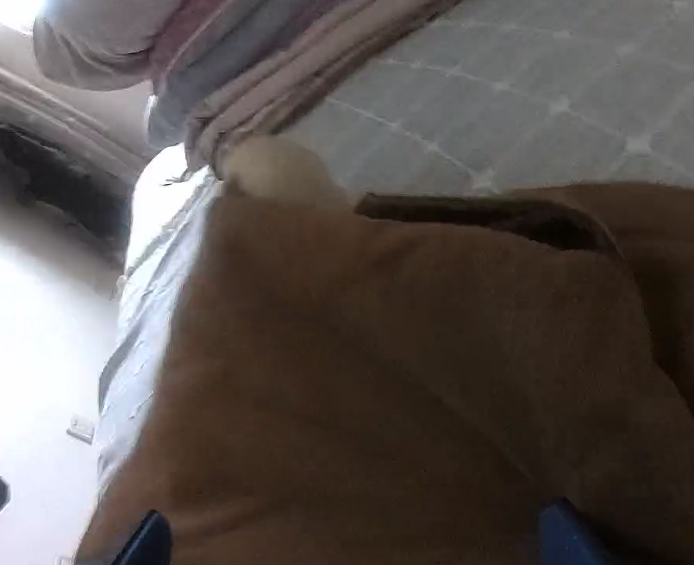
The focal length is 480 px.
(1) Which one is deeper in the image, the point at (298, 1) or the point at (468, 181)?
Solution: The point at (298, 1) is the farther one.
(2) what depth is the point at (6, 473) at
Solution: Depth: 1.047 m.
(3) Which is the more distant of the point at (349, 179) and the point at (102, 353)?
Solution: The point at (102, 353) is further away.
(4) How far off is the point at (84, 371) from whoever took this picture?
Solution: Maybe 1.596 m.
